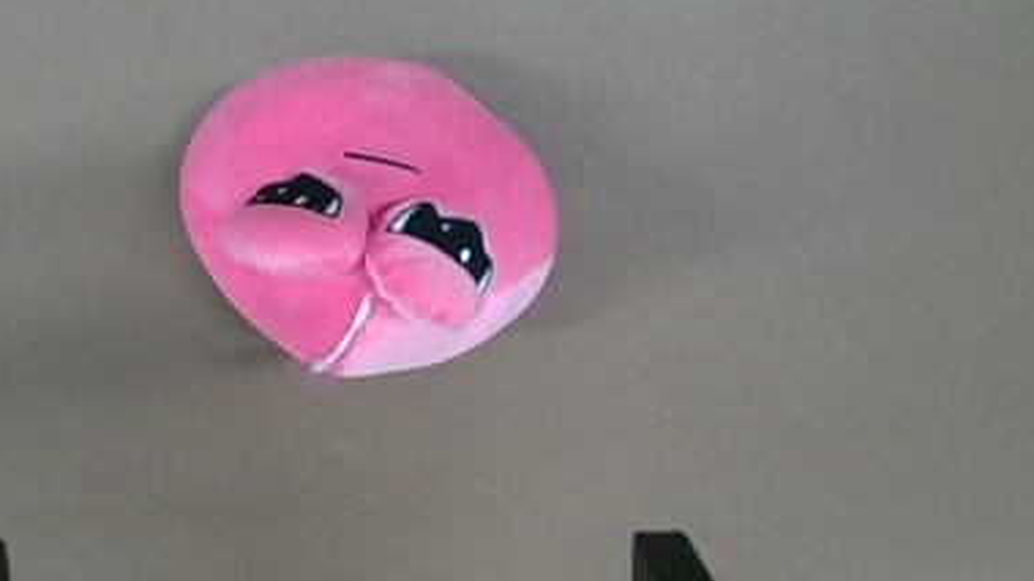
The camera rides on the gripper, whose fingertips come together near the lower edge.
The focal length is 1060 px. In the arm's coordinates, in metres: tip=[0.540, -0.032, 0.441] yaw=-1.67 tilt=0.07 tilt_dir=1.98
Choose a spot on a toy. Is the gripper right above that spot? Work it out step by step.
Toy: at (372, 219)
Going straight down, the gripper lands at: (402, 215)
Gap right in the image ≈ -0.014 m
Gap up in the image ≈ -0.004 m
Image right, in the arm's axes = (cos(yaw), sin(yaw)) = (cos(-1.67), sin(-1.67)) = (-0.099, -0.995)
Image up, in the arm's axes = (-sin(yaw), cos(yaw)) = (0.995, -0.099)
Move = gap right × image right + gap up × image up = -0.014 × (-0.099, -0.995) + (-0.004) × (0.995, -0.099) = (-0.003, 0.014) m
New position = tip + move = (0.540, -0.032) + (-0.003, 0.014) = (0.537, -0.018) m
Length of the move = √((-0.003)² + 0.014²) = 0.014 m
Lined up (within 0.02 m)? 0.014 < 0.02, so yes
